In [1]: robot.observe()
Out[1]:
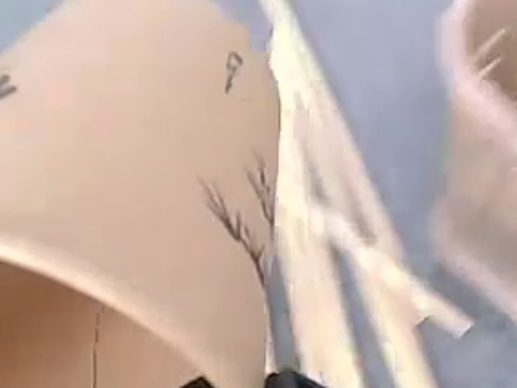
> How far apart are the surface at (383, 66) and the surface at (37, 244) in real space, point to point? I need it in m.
distance from the surface at (383, 66) to the surface at (37, 244) is roughly 0.282 metres
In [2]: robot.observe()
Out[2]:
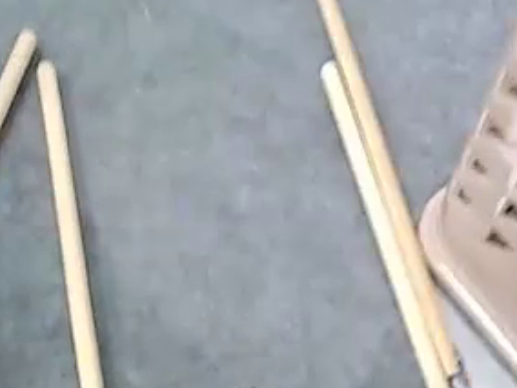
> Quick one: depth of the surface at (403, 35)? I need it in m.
The photo places the surface at (403, 35) at a depth of 0.275 metres.
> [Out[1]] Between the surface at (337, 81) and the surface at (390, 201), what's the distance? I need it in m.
The distance separating the surface at (337, 81) and the surface at (390, 201) is roughly 0.059 metres.
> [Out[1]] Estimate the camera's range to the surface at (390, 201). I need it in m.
Relative to the camera, the surface at (390, 201) sits at a depth of 0.340 metres.
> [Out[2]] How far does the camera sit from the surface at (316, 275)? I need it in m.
The estimated depth of the surface at (316, 275) from the camera is 0.235 metres.
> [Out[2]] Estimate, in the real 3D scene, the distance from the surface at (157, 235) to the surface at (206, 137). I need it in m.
A straight line from the surface at (157, 235) to the surface at (206, 137) would be 0.036 metres long.
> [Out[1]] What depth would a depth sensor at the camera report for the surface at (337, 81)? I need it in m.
Seen from the camera, the surface at (337, 81) lies at a depth of 0.360 metres.
